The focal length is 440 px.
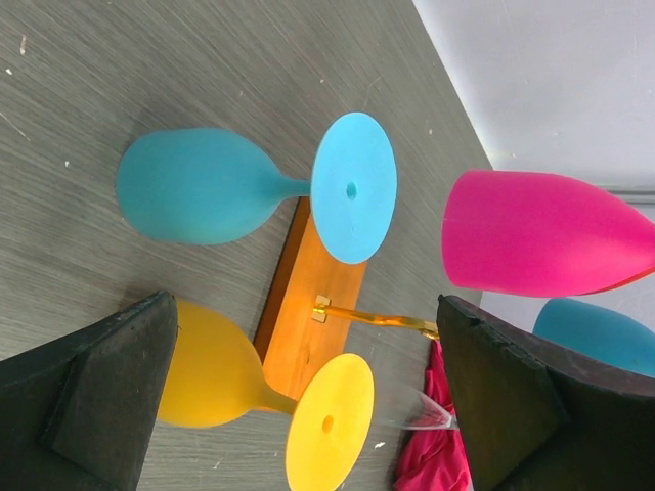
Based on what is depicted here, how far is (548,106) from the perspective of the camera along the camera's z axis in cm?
72.5

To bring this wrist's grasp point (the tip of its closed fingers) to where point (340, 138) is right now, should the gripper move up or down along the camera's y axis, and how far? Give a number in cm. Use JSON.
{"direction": "up", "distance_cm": 6.9}

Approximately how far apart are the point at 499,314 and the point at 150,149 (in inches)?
31.65

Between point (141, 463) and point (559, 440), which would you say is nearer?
point (559, 440)

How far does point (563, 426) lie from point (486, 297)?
902mm

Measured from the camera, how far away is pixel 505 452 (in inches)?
3.88

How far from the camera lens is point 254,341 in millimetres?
402

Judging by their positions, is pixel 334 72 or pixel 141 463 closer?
pixel 141 463

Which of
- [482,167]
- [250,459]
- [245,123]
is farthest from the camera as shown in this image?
[482,167]

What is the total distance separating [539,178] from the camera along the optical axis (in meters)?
0.26

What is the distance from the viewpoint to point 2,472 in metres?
0.07

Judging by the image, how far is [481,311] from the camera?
12.4 centimetres

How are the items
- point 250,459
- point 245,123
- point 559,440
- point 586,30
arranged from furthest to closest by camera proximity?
point 586,30 → point 250,459 → point 245,123 → point 559,440

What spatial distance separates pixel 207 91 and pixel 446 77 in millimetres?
462

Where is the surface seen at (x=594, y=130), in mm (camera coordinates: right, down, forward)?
(443, -191, 745)

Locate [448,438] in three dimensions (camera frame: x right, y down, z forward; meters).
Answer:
(0.180, 0.287, 0.659)

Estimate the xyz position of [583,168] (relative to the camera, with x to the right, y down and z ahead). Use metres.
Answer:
(0.486, -0.146, 0.850)

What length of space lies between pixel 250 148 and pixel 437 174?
0.47 m

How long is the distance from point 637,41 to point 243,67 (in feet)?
1.72

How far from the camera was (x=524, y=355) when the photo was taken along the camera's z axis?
3.62 inches

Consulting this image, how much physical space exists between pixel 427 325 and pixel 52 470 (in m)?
0.30

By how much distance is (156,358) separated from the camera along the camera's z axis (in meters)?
0.13

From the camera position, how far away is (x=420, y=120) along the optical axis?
625mm

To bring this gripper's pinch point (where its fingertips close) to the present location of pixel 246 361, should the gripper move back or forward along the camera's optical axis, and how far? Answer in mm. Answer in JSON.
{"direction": "forward", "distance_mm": 122}

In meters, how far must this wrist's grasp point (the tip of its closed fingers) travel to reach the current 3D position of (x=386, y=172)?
0.12

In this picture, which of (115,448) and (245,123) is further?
(245,123)

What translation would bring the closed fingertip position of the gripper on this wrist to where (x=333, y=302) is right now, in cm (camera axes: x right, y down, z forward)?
(1.3, 4.0, 31.1)
